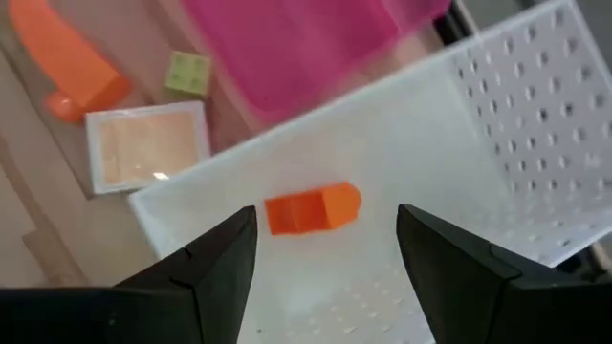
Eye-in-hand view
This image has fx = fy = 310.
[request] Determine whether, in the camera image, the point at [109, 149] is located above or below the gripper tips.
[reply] above
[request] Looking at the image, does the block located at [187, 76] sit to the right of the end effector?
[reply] no
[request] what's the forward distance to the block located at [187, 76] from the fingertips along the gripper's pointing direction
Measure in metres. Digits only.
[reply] 0.173
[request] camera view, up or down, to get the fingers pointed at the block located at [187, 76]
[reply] up
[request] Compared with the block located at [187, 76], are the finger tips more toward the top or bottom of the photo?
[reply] bottom
